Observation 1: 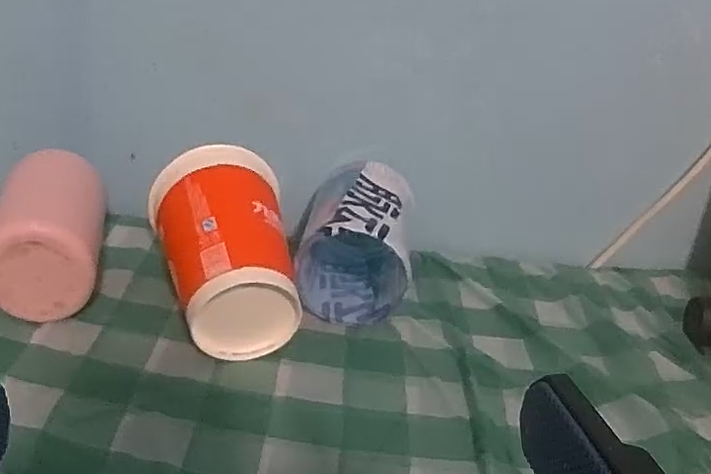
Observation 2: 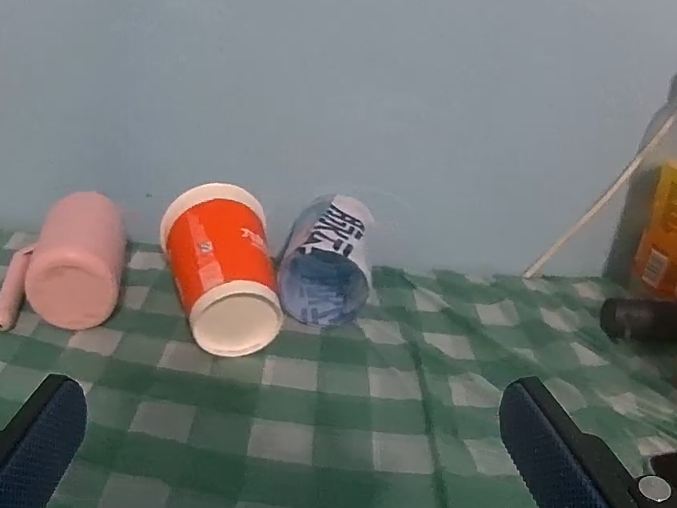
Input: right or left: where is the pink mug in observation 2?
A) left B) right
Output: A
